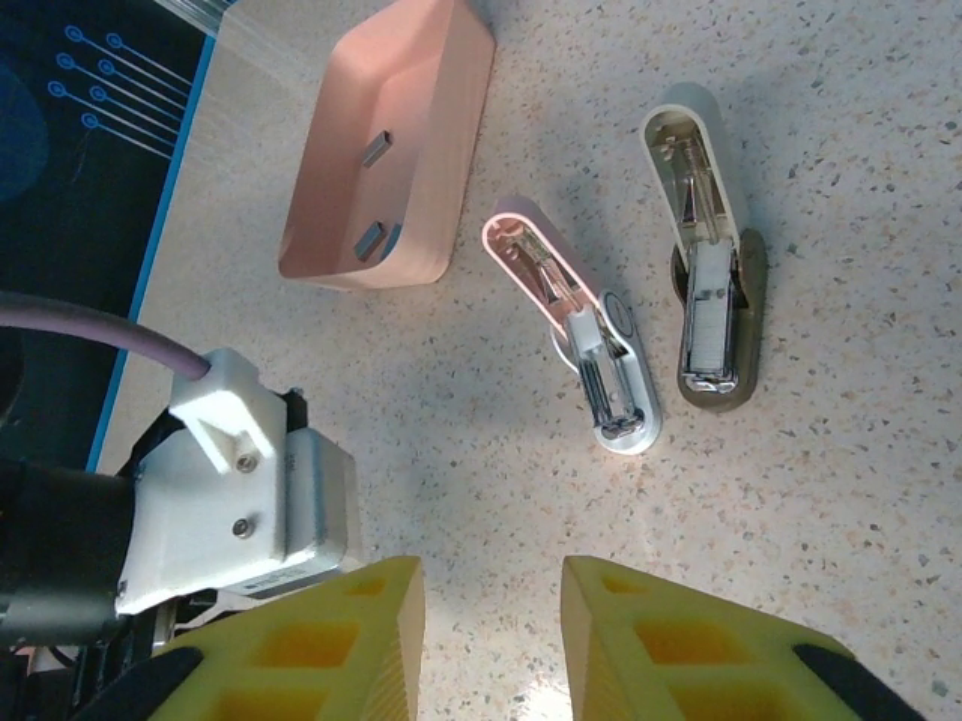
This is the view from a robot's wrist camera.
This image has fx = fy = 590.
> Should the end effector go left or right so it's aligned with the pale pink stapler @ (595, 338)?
right
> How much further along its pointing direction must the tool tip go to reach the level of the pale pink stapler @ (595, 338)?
about 0.15 meters
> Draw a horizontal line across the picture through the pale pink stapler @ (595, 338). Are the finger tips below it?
yes
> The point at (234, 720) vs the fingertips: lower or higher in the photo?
lower
